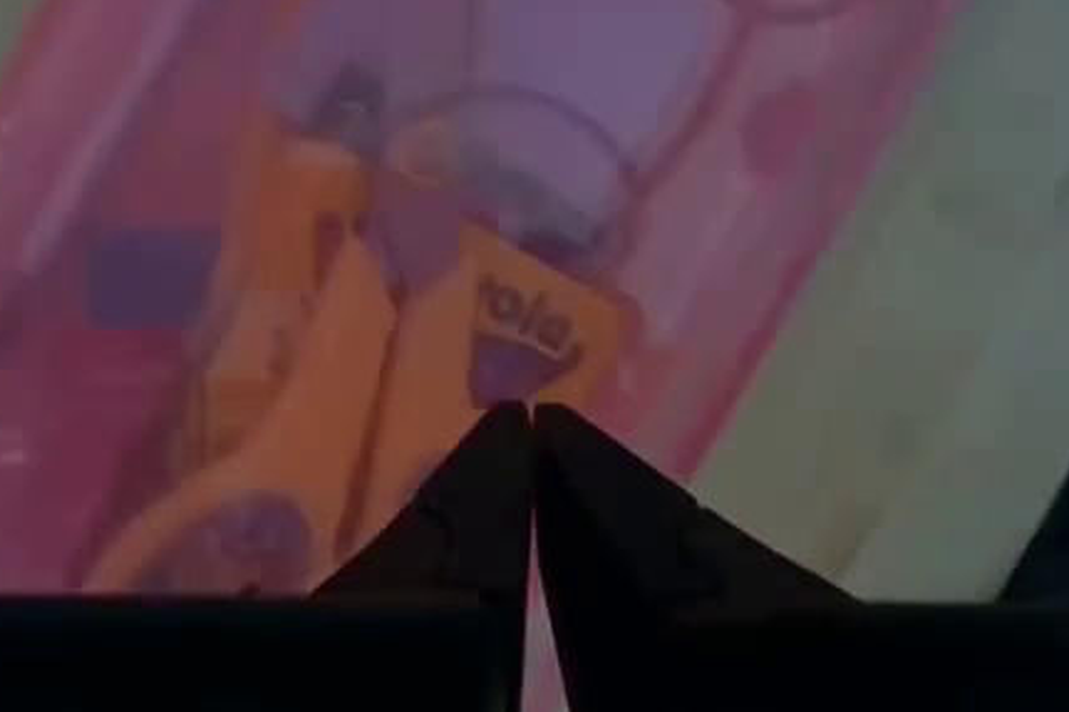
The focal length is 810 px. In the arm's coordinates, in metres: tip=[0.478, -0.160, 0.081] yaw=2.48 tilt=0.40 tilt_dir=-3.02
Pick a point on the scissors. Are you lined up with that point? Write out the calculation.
Scissors: pixel (298, 385)
Going straight down, the gripper lands at: (411, 367)
Gap right in the image ≈ -0.025 m
Gap up in the image ≈ -0.003 m
Image right, in the arm's axes = (cos(yaw), sin(yaw)) = (cos(2.48), sin(2.48)) = (-0.789, 0.614)
Image up, in the arm's axes = (-sin(yaw), cos(yaw)) = (-0.614, -0.789)
Move = gap right × image right + gap up × image up = -0.025 × (-0.789, 0.614) + (-0.003) × (-0.614, -0.789) = (0.022, -0.013) m
Target = tip + move = (0.478, -0.160) + (0.022, -0.013) = (0.500, -0.173) m
Distance to move = √(0.022² + (-0.013)²) = 0.026 m
Lined up (within 0.02 m)? 0.026 ≥ 0.02, so no
